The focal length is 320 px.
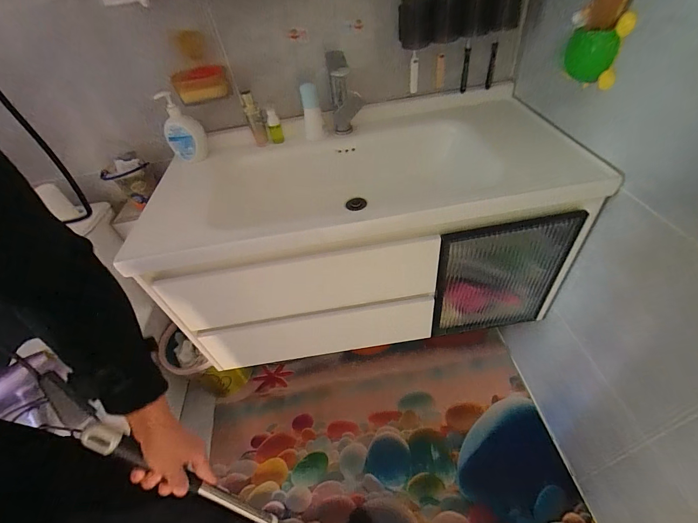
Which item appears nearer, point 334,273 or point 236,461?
point 334,273

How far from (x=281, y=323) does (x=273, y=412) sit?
0.558 m

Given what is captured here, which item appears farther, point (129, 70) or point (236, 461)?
point (236, 461)

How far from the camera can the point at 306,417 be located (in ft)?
3.927

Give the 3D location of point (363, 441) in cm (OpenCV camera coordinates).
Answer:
(5.1, 62.6, 111.6)

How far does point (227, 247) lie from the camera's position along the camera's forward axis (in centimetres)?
65.0

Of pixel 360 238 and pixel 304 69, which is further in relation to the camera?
pixel 304 69

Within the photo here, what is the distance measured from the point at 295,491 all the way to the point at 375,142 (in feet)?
3.664

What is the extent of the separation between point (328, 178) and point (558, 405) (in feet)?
3.335

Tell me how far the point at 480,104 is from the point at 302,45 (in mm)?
520

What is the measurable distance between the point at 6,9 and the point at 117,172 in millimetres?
390

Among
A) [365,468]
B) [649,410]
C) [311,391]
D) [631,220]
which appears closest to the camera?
[631,220]

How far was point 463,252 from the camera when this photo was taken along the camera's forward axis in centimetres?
84.0

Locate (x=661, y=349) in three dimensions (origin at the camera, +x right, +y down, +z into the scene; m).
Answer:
(0.679, 0.192, 0.700)

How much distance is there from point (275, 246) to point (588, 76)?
0.720 metres

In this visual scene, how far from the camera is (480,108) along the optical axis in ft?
3.045

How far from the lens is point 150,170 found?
3.104 ft

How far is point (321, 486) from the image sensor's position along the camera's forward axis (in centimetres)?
103.8

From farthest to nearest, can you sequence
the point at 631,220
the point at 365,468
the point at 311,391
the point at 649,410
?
the point at 311,391 > the point at 365,468 > the point at 649,410 > the point at 631,220

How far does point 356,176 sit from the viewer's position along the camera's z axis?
3.082 ft

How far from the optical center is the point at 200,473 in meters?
0.457

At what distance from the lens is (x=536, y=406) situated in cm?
112.5

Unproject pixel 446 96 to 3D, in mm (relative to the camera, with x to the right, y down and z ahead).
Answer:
(279, -472, 922)
